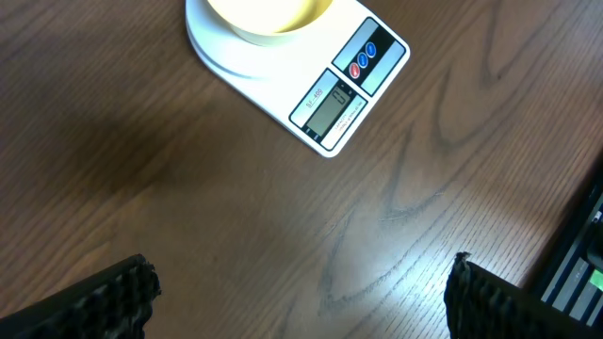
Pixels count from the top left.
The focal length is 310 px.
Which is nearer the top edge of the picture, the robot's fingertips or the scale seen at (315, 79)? The scale seen at (315, 79) is nearer the top of the picture than the robot's fingertips.
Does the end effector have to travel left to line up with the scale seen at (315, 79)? no
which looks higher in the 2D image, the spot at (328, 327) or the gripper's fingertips In the 2D image, the gripper's fingertips appear higher than the spot at (328, 327).
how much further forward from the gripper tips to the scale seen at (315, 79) Something like 24.5 centimetres.
